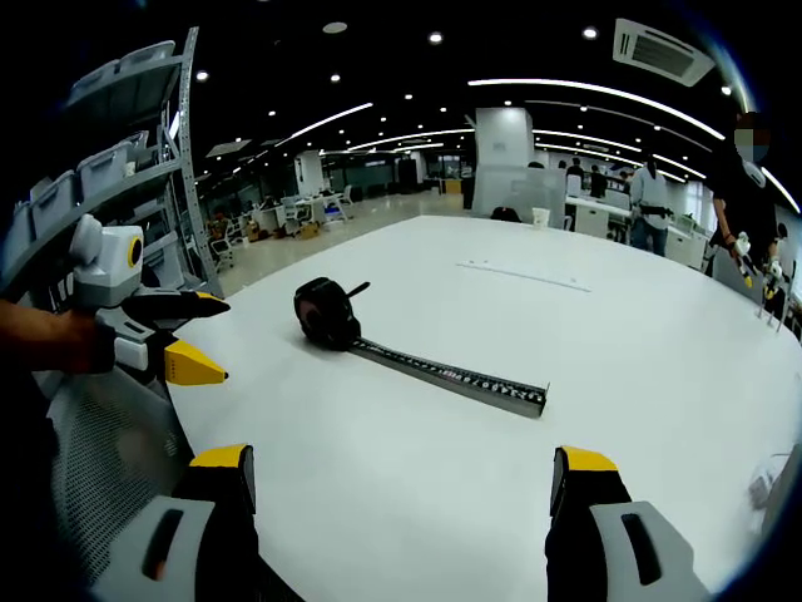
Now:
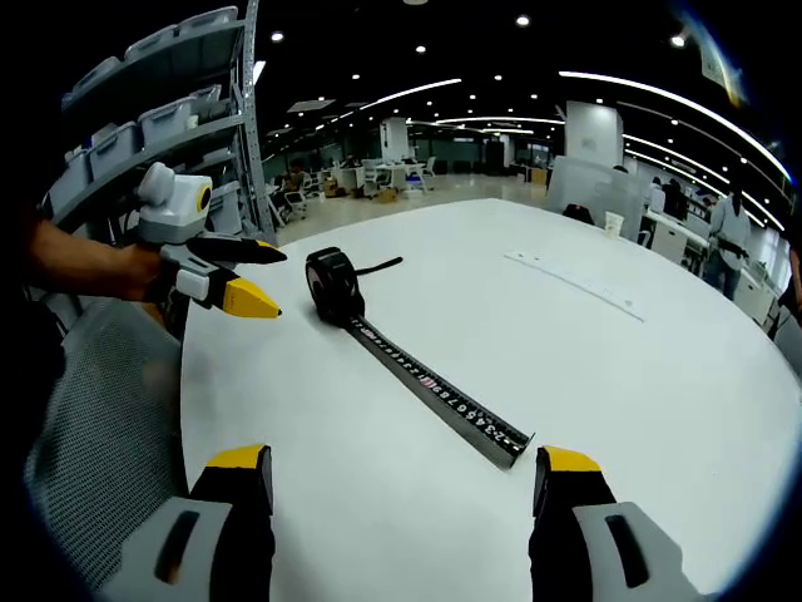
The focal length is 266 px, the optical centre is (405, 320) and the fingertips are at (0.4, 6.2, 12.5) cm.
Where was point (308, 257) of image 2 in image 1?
[298, 291]
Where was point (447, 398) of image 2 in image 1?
[470, 381]
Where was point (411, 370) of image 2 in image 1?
[429, 370]
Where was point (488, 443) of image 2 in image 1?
[517, 403]
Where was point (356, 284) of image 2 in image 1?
[351, 307]
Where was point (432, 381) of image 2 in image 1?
[452, 373]
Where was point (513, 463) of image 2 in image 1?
[541, 411]
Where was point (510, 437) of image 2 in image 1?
[532, 392]
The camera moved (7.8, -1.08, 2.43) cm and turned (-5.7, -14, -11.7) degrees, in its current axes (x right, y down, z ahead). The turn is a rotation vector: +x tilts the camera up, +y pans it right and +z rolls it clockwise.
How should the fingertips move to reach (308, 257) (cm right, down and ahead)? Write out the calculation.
Match in image 1: (298, 291)
Lens distortion: small
Without the rotation = (298, 291) rotated by (5.7, 14, 11.7) degrees = (377, 253)
Disparity in x = 377 - 308 = 69 px
Pixels from centre = 377 - 405 = -28 px
Depth = (focal length × move right - pixels from centre × move ahead) / disparity = (266 × 7.8 - (-28) × 2.43) / 69 = (2074.8 - (-68.04)) / 69 = 2142.84 / 69 = 31.1 cm
Right of the camera ≈ -12.1 cm
Down from the camera ≈ -7.9 cm
From the fingertips = (right, down, depth) - fingertips = (-12.1, -7.9, 31.1) - (0.4, 6.2, 12.5) = (-12.5, -14.1, 18.6) cm
Would the fingertips close on that exact spot? no
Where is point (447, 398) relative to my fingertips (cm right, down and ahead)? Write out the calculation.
Match in image 1: (470, 381)
Lens distortion: small
Without the rotation = (470, 381) rotated by (5.7, 14, 11.7) degrees = (530, 377)
Disparity in x = 530 - 447 = 83 px
Pixels from centre = 530 - 405 = 125 px
Depth = (focal length × move right - pixels from centre × move ahead) / disparity = (266 × 7.8 - 125 × 2.43) / 83 = (2074.8 - 303.75) / 83 = 1771.05 / 83 = 21.3 cm
Right of the camera ≈ 3.6 cm
Down from the camera ≈ 6.5 cm
From the fingertips = (right, down, depth) - fingertips = (3.6, 6.5, 21.3) - (0.4, 6.2, 12.5) = (3.2, 0.3, 8.8) cm
Would the fingertips close on that exact spot? no
